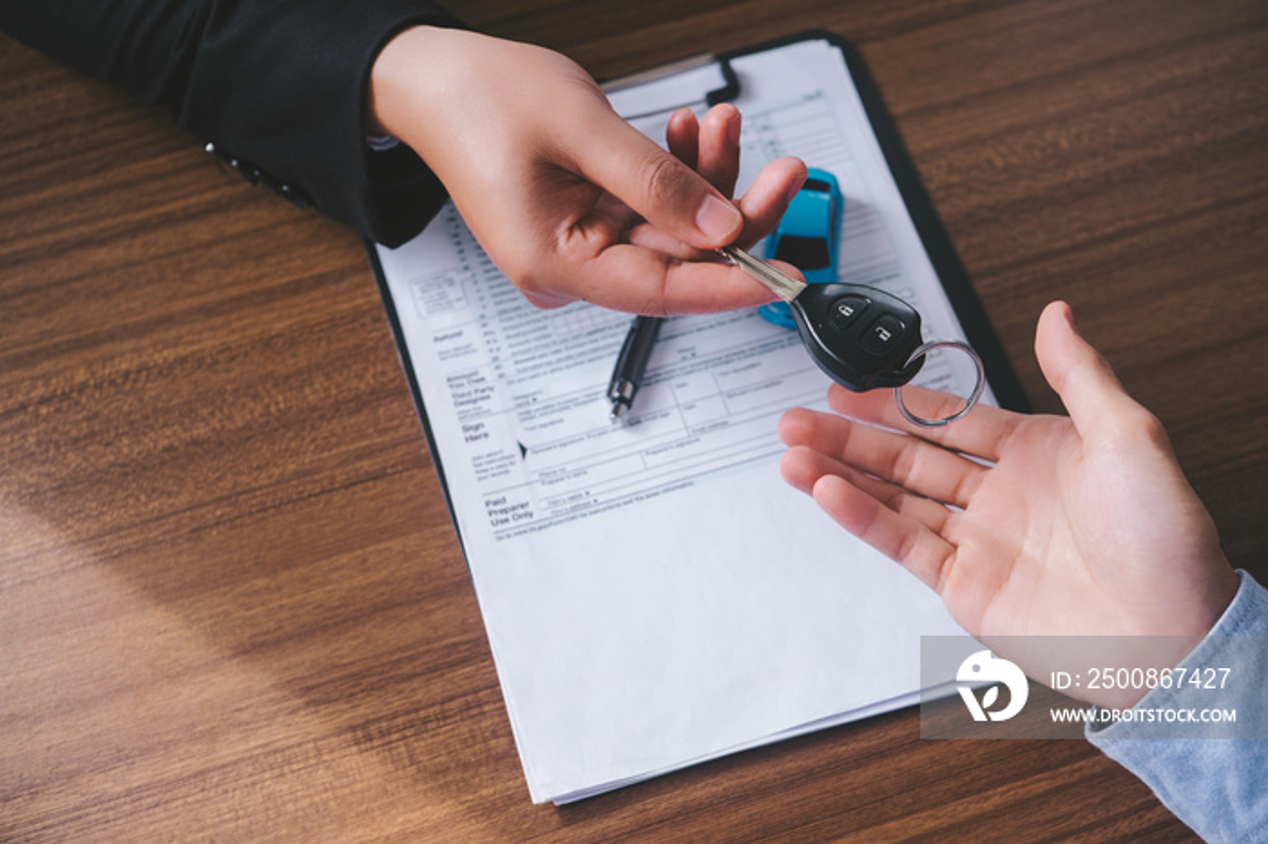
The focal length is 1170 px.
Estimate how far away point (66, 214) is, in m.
0.46
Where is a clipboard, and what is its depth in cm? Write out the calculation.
Location: (672, 477)
Endpoints: (618, 786), (738, 53)
Span in pixels = sqrt((738 - 618)**2 + (786 - 53)**2) = 743 px
Real span ~ 27.5 cm
Distance from the camera = focal length * real span / span in pixels = 1170 * 27.5 / 743 = 43.3 cm
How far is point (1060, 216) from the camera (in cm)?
47.5
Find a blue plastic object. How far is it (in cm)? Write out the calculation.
Location: (806, 238)
Endpoints: (781, 325), (826, 171)
Span in pixels = sqrt((826 - 781)**2 + (325 - 171)**2) = 160 px
Real span ~ 6.2 cm
Distance from the camera = focal length * real span / span in pixels = 1170 * 6.2 / 160 = 45.3 cm
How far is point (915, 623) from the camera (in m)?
0.42
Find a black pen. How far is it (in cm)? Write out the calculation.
Location: (633, 364)
Endpoints: (613, 421), (649, 317)
Span in pixels = sqrt((649 - 613)**2 + (421 - 317)**2) = 110 px
Real span ~ 4.1 cm
Distance from the camera = focal length * real span / span in pixels = 1170 * 4.1 / 110 = 43.6 cm
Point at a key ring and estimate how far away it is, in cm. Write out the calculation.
Location: (968, 401)
Endpoints: (913, 424), (971, 346)
Span in pixels = sqrt((971 - 913)**2 + (424 - 346)**2) = 97 px
Real span ~ 3.4 cm
Distance from the camera = focal length * real span / span in pixels = 1170 * 3.4 / 97 = 41.0 cm
